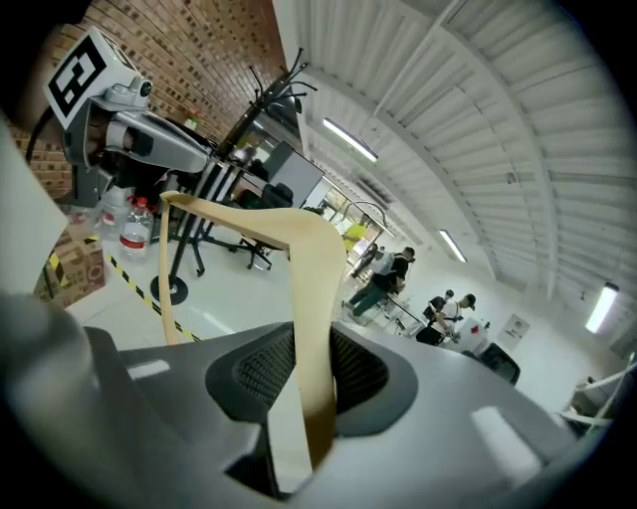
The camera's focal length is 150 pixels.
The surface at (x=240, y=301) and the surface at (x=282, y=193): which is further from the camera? The surface at (x=282, y=193)
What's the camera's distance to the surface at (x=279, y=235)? 0.13 m
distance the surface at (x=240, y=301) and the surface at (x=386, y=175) 3.54 m
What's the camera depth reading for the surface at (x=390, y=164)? 2.49 m
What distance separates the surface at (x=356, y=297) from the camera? 2.51 m
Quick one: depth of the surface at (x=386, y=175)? 2.95 m
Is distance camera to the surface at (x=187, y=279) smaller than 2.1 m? Yes
